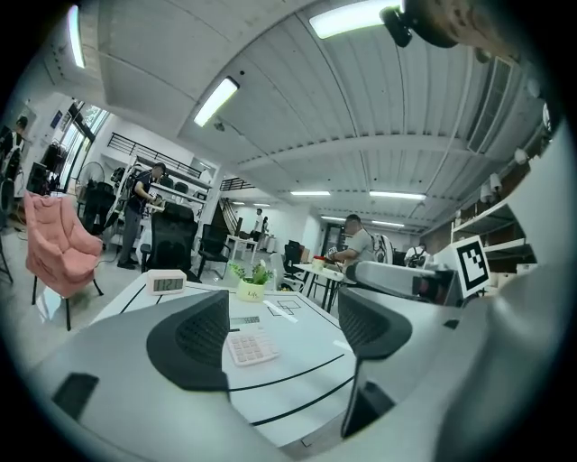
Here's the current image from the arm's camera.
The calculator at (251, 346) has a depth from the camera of 0.3 metres.
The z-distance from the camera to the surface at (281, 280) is 1.5 metres.
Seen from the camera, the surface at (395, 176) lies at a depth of 2.5 metres.
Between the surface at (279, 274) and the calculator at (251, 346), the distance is 1.2 metres.
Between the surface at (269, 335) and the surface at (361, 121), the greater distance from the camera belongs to the surface at (361, 121).
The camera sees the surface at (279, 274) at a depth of 1.5 metres.
